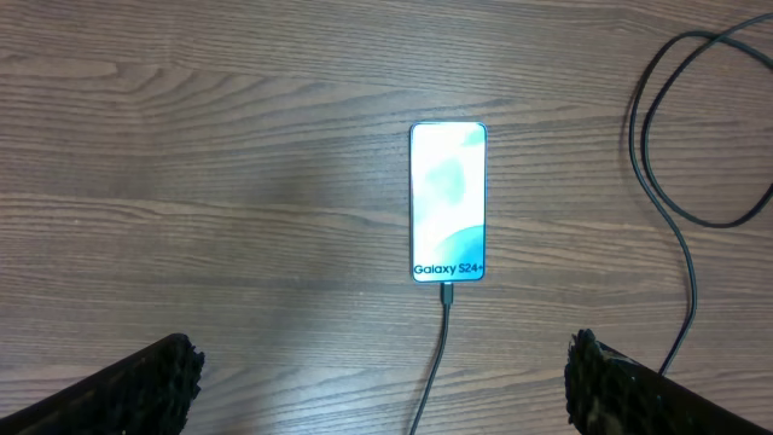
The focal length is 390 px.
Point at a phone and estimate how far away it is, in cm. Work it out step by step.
Position in the image: (447, 143)
Opposite edges: (448, 122), (448, 280)
Apparent size = 280 − 122 = 158 px
Actual size ≈ 15.7 cm
Depth = focal length × actual size ÷ apparent size = 390 × 15.7 ÷ 158 = 38.8 cm
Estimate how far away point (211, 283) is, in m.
0.380
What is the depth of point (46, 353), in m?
0.369
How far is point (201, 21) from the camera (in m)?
0.358
